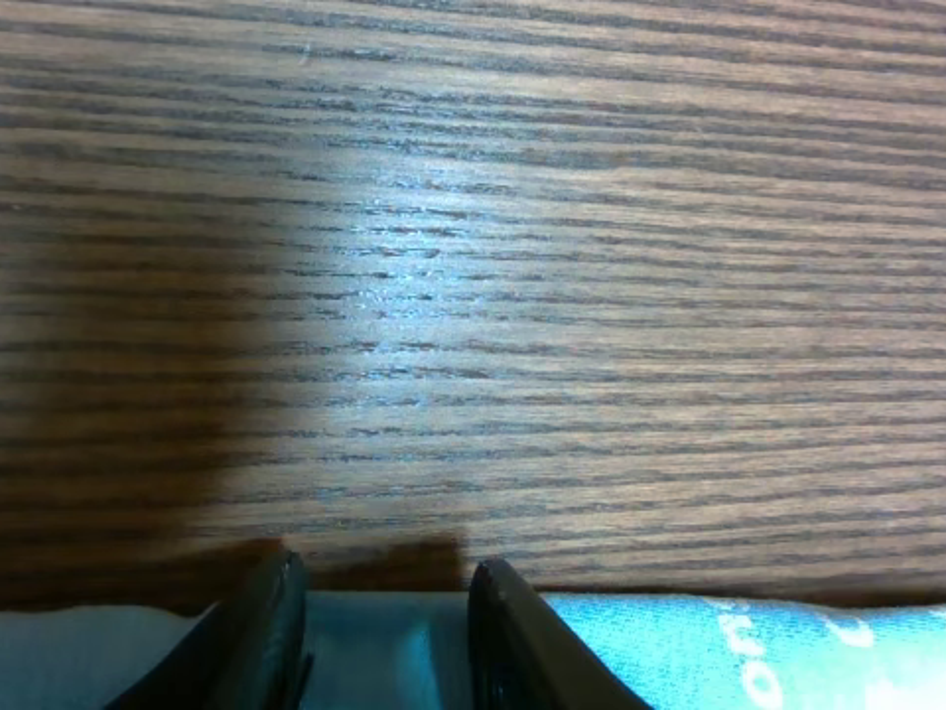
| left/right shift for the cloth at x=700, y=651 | right: 52 mm |
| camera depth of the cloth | 105 mm |
